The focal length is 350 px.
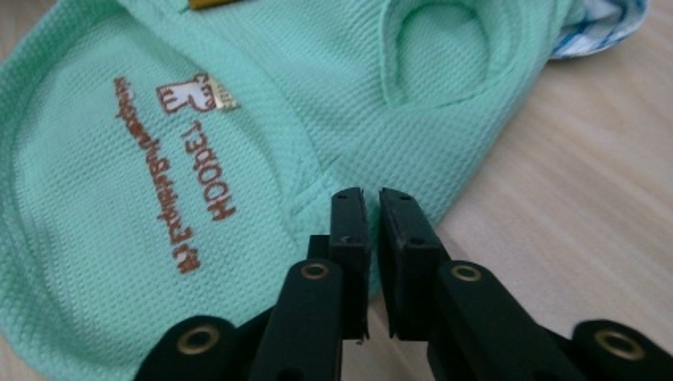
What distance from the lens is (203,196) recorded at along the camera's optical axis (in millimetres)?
111

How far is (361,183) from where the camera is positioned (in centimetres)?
10.1

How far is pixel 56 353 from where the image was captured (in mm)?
91

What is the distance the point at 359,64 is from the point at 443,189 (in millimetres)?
55

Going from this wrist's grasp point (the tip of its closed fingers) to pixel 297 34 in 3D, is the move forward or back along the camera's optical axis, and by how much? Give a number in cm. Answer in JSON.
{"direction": "forward", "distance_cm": 1.9}

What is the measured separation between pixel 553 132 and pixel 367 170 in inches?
3.01

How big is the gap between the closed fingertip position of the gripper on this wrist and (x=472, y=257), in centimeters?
3.9

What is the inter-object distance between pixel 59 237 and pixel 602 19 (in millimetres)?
209

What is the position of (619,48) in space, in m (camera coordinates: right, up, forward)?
(0.113, 0.057, 0.137)

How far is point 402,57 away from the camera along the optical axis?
0.126 m

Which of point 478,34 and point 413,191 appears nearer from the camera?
point 413,191

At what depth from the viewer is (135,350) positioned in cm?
9.1

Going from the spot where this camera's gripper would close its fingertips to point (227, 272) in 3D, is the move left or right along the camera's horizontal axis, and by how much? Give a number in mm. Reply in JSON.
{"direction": "left", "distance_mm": 39}

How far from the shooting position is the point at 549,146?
0.408ft

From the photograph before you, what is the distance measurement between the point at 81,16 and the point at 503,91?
7.28 inches

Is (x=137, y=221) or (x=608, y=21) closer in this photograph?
(x=137, y=221)

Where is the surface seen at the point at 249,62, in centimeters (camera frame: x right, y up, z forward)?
(-3.0, 4.5, 12.2)

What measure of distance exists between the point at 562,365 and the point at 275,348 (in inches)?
1.57

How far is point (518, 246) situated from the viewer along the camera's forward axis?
112 millimetres

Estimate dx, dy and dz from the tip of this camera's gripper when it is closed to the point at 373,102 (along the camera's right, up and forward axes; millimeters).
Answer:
(4, 36, 3)

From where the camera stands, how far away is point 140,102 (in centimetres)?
13.6

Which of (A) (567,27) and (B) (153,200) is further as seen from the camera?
(A) (567,27)

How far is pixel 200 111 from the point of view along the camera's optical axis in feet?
0.426

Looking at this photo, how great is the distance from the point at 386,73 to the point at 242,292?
83mm

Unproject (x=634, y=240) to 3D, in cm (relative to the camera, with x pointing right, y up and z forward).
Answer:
(9.5, -1.6, 10.9)
